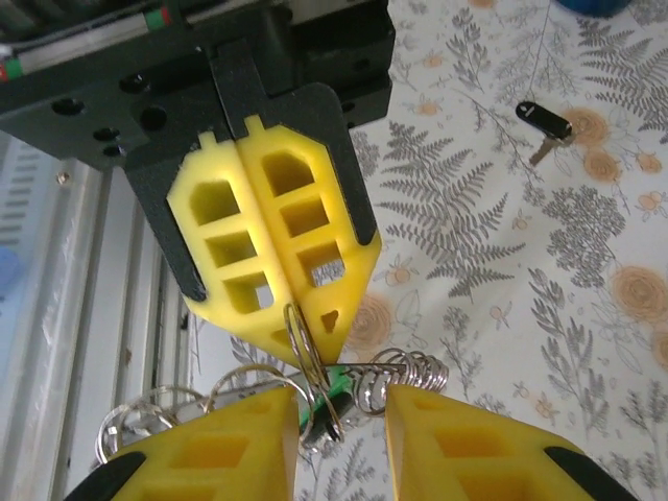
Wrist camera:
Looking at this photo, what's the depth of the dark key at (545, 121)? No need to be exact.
34 centimeters
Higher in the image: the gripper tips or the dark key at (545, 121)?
the dark key at (545, 121)
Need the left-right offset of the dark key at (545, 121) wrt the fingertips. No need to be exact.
17 centimeters right
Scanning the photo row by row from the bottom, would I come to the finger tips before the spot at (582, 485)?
no
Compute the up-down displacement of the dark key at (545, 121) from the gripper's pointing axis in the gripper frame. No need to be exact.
3 centimeters up
